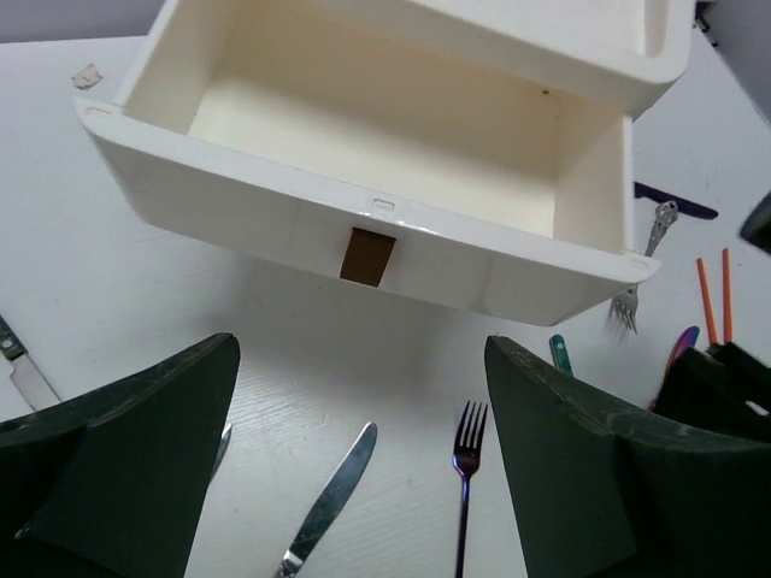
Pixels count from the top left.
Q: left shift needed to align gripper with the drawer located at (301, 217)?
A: Yes.
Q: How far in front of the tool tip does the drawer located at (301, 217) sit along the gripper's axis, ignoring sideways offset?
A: 8.1 centimeters.
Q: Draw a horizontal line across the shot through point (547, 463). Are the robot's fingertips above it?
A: Yes.
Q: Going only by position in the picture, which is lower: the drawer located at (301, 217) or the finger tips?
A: The finger tips.
